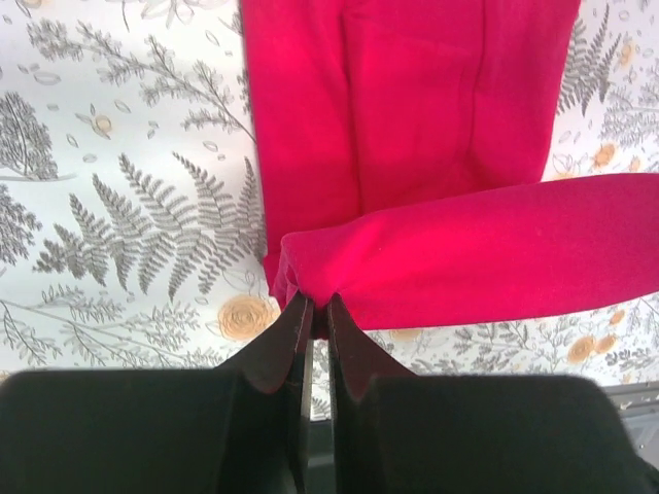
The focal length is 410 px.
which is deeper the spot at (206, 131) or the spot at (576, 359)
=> the spot at (576, 359)
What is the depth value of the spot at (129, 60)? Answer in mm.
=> 213 mm
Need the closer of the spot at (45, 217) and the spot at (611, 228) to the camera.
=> the spot at (611, 228)
